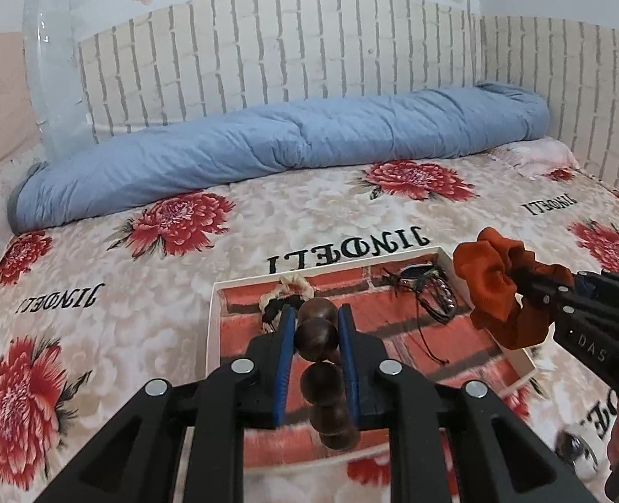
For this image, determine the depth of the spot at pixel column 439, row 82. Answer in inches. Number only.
41.6
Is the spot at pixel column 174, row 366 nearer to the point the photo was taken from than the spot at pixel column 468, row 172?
yes
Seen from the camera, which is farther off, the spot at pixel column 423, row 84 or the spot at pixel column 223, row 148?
spot at pixel column 423, row 84
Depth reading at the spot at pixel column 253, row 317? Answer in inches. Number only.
13.6
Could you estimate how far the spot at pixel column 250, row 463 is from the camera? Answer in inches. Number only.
7.8
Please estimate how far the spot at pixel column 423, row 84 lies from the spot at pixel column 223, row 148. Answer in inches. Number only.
38.4
